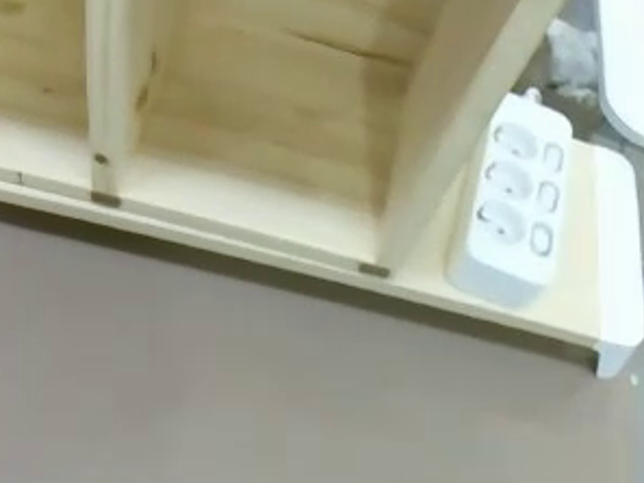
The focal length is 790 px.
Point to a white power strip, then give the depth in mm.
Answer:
(514,200), 565 mm

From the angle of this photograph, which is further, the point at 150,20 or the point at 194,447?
the point at 194,447

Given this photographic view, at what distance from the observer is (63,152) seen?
52.4cm

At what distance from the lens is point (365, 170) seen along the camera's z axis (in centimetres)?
57.0

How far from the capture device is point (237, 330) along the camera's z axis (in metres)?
0.559

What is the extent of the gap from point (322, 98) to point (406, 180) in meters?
0.134

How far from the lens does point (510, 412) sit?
57.0cm

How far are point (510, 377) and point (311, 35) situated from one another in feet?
1.014

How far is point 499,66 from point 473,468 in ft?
0.994

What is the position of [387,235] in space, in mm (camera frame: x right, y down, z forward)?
(43, -5, 519)

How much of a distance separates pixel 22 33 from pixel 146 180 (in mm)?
174

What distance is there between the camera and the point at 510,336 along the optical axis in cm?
60.6

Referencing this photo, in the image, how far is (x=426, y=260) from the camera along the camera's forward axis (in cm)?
56.1

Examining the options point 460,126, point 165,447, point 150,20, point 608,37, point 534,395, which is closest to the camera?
point 460,126

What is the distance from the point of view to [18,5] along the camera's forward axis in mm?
586

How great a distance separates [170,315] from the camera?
0.554m

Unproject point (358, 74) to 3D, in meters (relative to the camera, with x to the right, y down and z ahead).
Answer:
(0.027, -0.132, 0.613)

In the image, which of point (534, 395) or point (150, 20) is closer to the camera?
point (150, 20)
